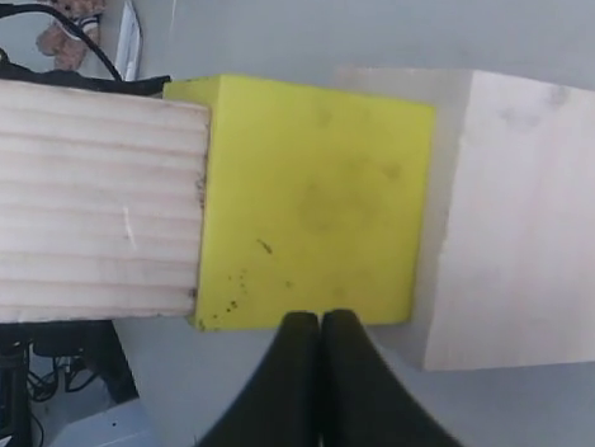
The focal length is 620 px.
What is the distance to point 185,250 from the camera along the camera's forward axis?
149mm

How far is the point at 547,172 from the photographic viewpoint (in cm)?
17.3

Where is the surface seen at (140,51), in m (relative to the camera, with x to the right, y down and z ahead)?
(-0.246, -0.270, 0.974)

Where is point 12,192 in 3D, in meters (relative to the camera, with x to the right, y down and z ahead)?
(-0.059, -0.007, 0.132)

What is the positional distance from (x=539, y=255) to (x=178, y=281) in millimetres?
102

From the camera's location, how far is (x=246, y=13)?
54.7cm

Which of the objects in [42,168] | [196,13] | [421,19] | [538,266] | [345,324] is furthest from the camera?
[196,13]

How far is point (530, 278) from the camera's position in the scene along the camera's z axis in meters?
0.180

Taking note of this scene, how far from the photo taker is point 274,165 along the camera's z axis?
0.149 m

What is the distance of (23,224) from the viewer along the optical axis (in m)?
0.134

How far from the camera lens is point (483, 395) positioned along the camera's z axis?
10.39 inches

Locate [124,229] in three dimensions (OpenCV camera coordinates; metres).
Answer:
(-0.039, 0.001, 0.142)

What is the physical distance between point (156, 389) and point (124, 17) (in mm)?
654

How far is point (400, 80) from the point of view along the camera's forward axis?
182mm

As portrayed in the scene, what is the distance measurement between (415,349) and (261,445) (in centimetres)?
10.5

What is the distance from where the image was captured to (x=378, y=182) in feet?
0.527

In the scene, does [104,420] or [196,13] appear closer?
[196,13]

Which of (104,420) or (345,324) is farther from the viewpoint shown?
(104,420)

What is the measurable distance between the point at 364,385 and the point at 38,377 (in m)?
1.325

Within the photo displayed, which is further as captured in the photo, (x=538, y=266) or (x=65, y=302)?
(x=538, y=266)

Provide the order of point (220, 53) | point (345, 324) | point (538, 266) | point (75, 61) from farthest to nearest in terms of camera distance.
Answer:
1. point (75, 61)
2. point (220, 53)
3. point (538, 266)
4. point (345, 324)

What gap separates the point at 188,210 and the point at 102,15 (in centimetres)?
142.2

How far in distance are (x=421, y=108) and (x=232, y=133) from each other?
0.052 meters
